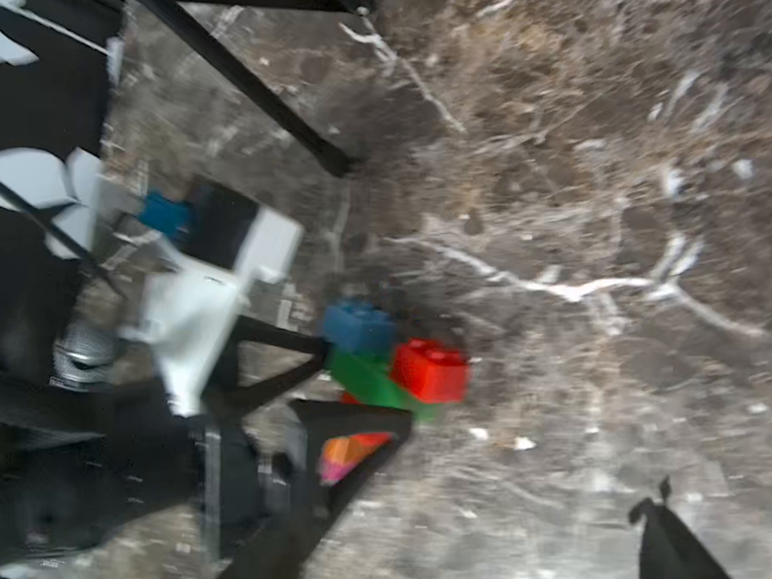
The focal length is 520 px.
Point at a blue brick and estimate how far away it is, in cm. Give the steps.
Location: (359, 330)
Opposite edges: (322, 320), (396, 335)
Apparent span = sqrt((396 - 322)^2 + (335 - 320)^2) = 76 px
Real span ≈ 4.8 cm
Depth = focal length * real span / apparent span = 520 * 4.8 / 76 = 32.8 cm
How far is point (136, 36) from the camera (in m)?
0.684
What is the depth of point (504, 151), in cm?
31.0
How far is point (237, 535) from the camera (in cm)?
22.1
